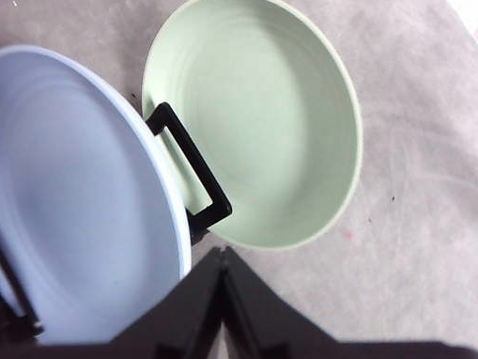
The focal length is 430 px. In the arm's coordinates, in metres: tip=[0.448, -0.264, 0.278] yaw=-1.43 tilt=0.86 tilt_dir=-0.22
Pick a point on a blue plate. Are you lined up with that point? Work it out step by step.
Blue plate: pixel (65, 201)
Where the gripper would land if it went straight down: (101, 337)
Error right in the picture: about -0.044 m
Error up in the picture: about 0.076 m
Picture right, in the arm's axes = (cos(yaw), sin(yaw)) = (cos(-1.43), sin(-1.43)) = (0.140, -0.990)
Picture up, in the arm's axes = (-sin(yaw), cos(yaw)) = (0.990, 0.140)
Move = error right * picture right + error up * picture up = -0.044 * (0.140, -0.990) + 0.076 * (0.990, 0.140) = (0.069, 0.054) m
Target = tip + move = (0.448, -0.264) + (0.069, 0.054) = (0.517, -0.210) m
Distance to move = sqrt(0.069^2 + 0.054^2) = 0.088 m
Lined up (within 0.02 m)? 0.088 >= 0.02, so no
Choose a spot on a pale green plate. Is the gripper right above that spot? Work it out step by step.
Pale green plate: pixel (256, 117)
Where the gripper would land if it went straight down: (101, 337)
Error right in the picture: about 0.086 m
Error up in the picture: about 0.155 m
Picture right, in the arm's axes = (cos(yaw), sin(yaw)) = (cos(-1.43), sin(-1.43)) = (0.140, -0.990)
Picture up, in the arm's axes = (-sin(yaw), cos(yaw)) = (0.990, 0.140)
Move = error right * picture right + error up * picture up = 0.086 * (0.140, -0.990) + 0.155 * (0.990, 0.140) = (0.165, -0.063) m
Target = tip + move = (0.448, -0.264) + (0.165, -0.063) = (0.613, -0.327) m
Distance to move = sqrt(0.165^2 + (-0.063)^2) = 0.177 m
Lined up (within 0.02 m)? 0.177 >= 0.02, so no
